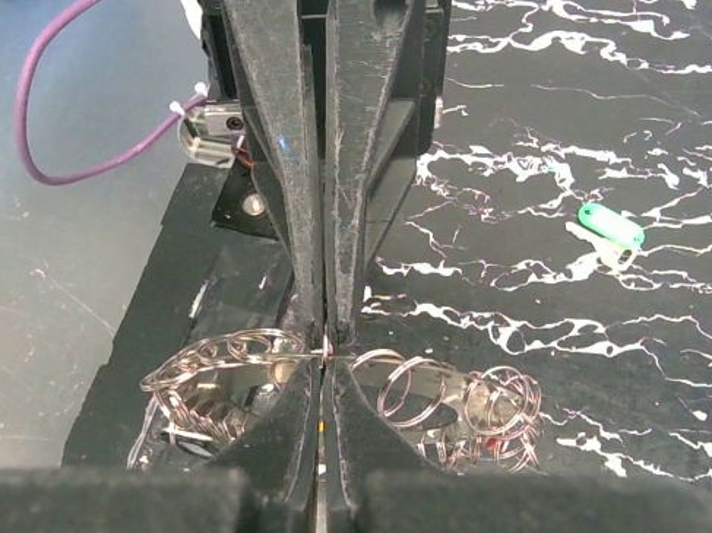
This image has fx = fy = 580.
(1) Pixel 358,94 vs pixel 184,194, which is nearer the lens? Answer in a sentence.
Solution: Pixel 358,94 is closer to the camera.
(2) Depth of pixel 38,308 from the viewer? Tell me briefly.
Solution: Somewhere near 45.0 cm.
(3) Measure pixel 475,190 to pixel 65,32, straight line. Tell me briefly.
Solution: roughly 46.1 cm
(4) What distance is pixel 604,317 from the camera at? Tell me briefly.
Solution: About 40.4 cm from the camera.
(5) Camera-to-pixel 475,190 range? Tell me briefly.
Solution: About 46.0 cm from the camera.
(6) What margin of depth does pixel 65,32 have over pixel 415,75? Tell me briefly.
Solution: Approximately 44.6 cm.
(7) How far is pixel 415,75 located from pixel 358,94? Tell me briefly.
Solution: 2.2 cm
